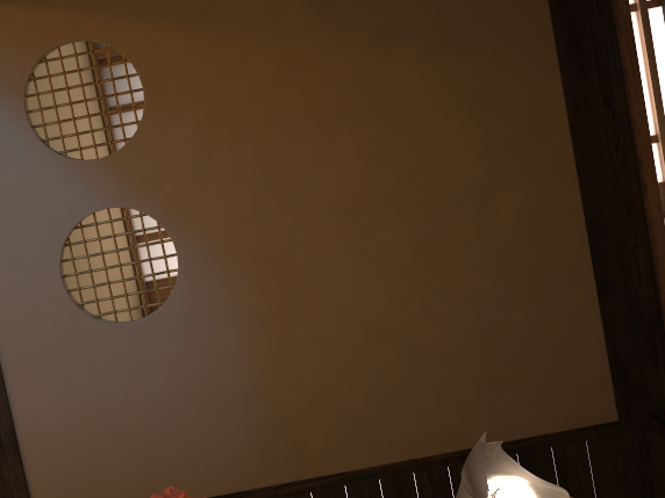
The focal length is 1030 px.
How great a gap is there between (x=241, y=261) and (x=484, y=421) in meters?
1.05

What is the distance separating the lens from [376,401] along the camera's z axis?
3748mm

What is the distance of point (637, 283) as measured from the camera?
3.75m

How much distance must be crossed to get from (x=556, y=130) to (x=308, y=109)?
2.86 ft

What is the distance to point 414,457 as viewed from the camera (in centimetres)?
378

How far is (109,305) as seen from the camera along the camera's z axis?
257 inches

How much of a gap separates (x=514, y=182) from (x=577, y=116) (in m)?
0.31

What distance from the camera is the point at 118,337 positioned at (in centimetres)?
365

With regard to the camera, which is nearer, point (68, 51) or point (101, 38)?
point (101, 38)

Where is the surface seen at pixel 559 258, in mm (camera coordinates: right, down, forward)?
(802, 32, 3729)

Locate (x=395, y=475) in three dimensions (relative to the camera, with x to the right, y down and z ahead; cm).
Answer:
(23, 82, 378)

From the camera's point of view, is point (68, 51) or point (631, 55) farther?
point (68, 51)

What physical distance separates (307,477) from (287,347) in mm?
485

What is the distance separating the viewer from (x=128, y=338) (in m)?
3.66

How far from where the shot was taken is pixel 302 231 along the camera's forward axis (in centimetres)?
365

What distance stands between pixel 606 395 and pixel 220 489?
143 centimetres

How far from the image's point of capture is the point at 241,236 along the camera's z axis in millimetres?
3641

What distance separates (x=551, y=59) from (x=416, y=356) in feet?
3.77

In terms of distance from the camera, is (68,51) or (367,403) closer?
(367,403)

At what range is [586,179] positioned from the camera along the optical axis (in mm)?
3694

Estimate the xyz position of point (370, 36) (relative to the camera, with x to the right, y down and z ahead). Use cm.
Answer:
(13, -74, 359)
